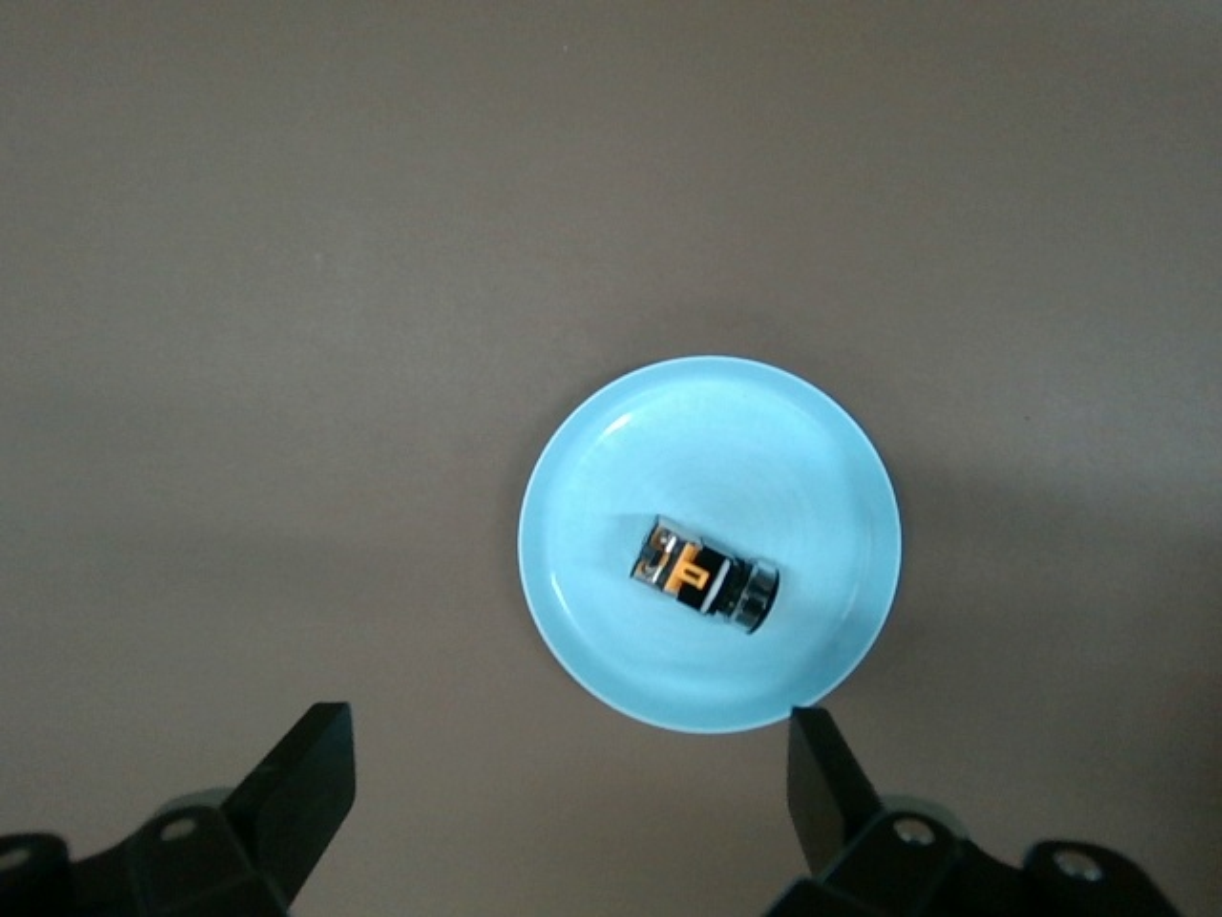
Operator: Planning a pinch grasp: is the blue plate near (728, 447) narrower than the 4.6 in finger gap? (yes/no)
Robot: no
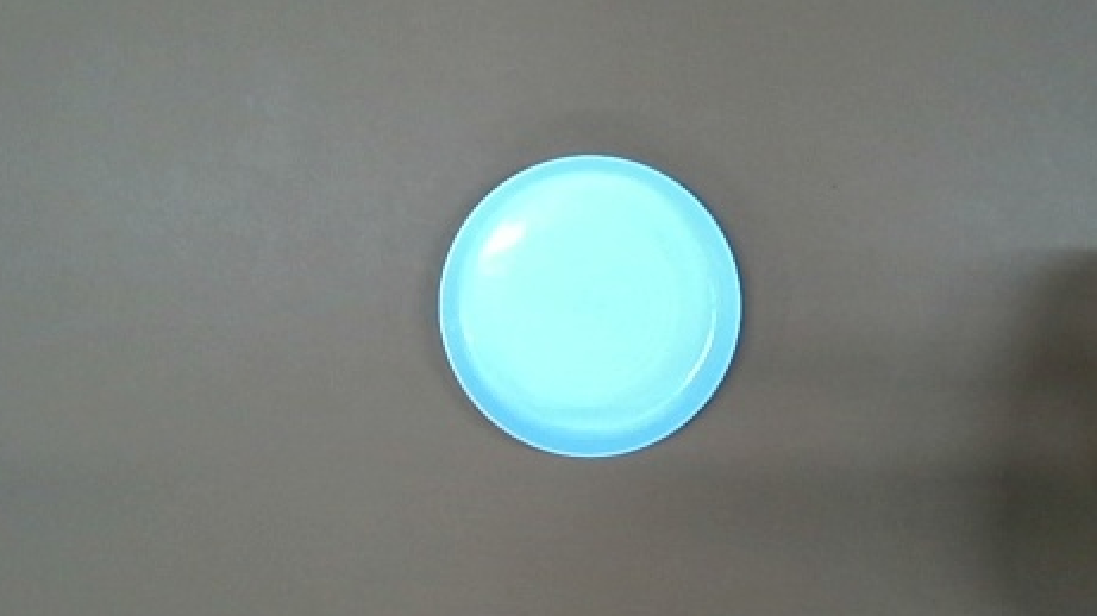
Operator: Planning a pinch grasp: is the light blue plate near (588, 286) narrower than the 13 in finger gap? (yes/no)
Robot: yes
